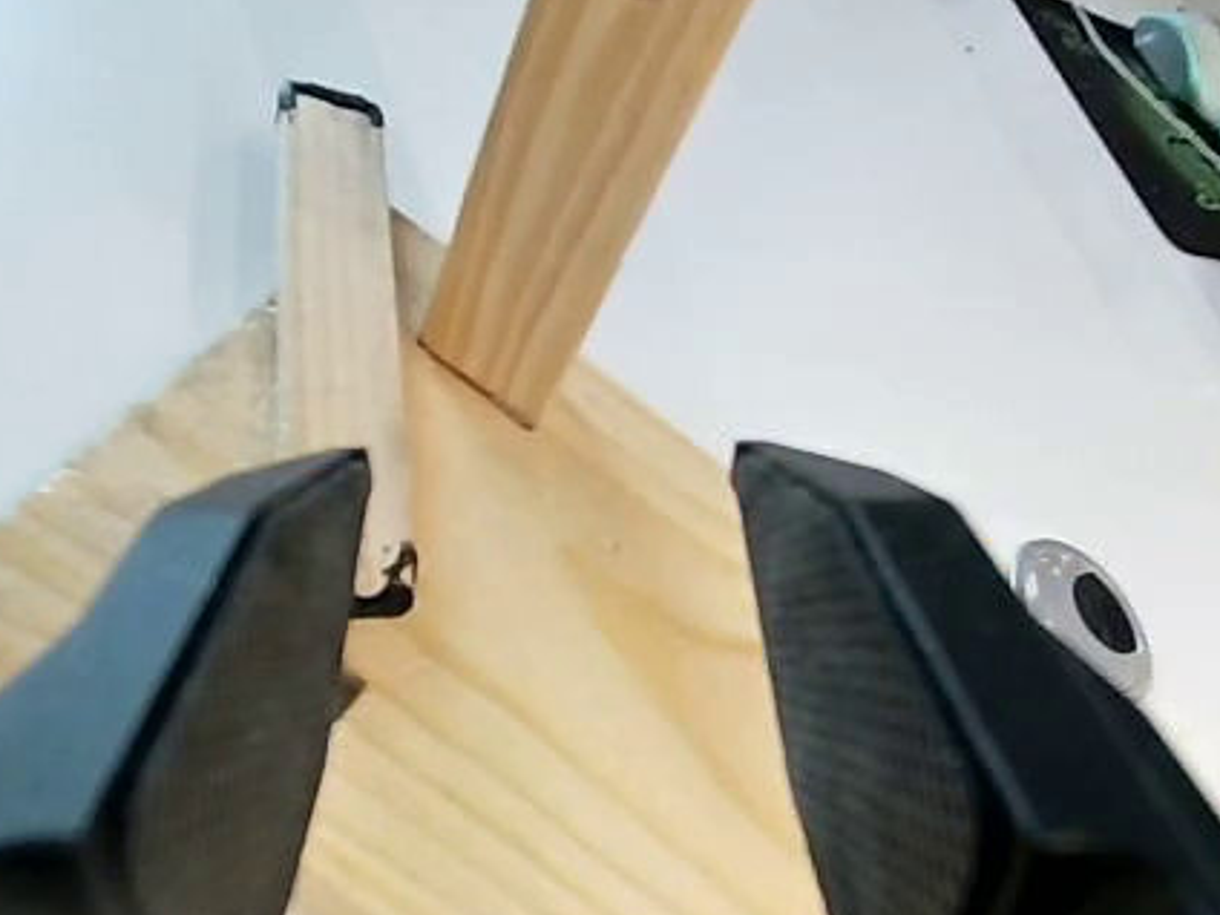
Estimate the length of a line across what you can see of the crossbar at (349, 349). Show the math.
True size ≈ 2.7 cm
Edge pixels: (276, 354), (402, 346)
Apparent size = √((402 - 276)² + (354 - 346)²) = 126 px
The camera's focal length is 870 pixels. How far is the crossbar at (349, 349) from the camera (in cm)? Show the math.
Distance from the camera = focal length × true size / apparent size = 870 × 2.7 / 126 = 18.6 cm
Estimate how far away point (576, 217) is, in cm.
16.9
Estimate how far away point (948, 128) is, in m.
0.443
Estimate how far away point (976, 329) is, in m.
0.361
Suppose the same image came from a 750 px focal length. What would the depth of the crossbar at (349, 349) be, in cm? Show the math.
Distance from the camera = focal length × true size / apparent size = 750 × 2.7 / 126 = 16.1 cm
